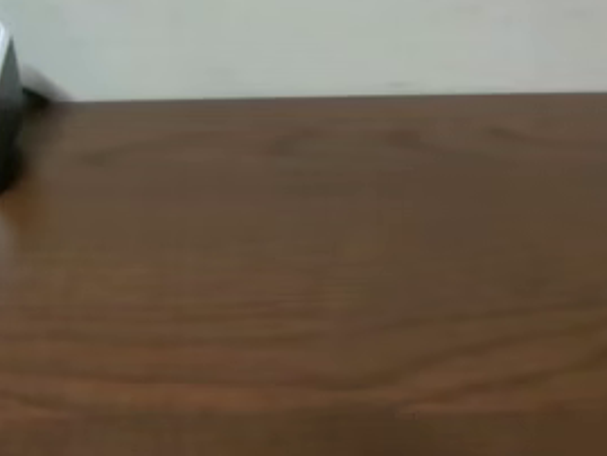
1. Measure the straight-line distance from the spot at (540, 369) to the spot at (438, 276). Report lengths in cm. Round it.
about 8 centimetres
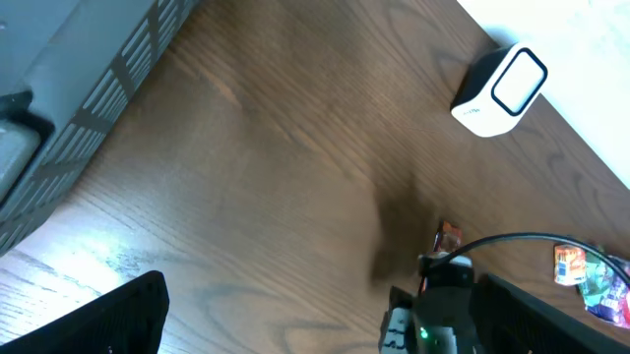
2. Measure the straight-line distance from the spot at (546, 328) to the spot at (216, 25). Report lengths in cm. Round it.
about 42 centimetres
